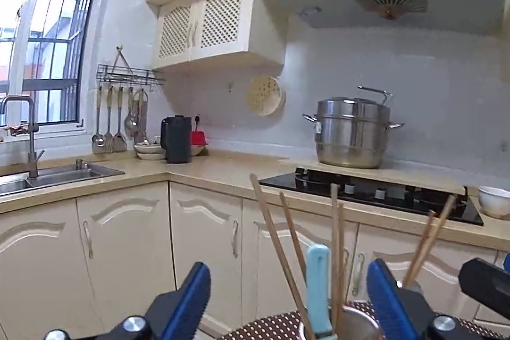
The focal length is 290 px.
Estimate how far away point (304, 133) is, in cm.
146.3
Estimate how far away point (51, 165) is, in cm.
107.9
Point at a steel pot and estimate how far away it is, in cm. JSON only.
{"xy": [351, 133], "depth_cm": 98.0}
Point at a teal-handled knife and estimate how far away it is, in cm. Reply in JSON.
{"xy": [318, 282], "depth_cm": 27.2}
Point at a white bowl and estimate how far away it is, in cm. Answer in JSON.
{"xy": [497, 202], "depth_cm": 73.1}
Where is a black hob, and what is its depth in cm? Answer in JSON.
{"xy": [370, 192], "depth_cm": 91.6}
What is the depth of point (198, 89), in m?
1.76
